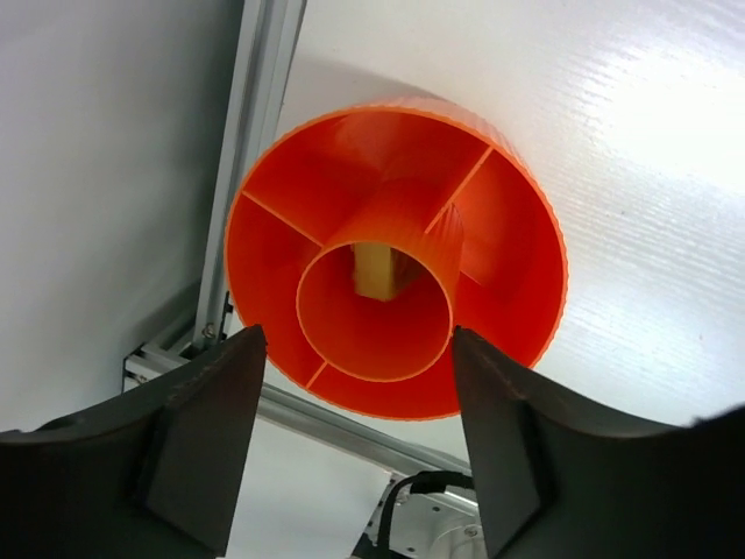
**Question for the scene: gripper goes 5 cm ahead in its facing direction — is the round orange plastic bowl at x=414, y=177 still beyond it? (yes/no)**
Yes

**How far do the fingertips need to slide left or right to match up with the round orange plastic bowl?**
2.8 cm right

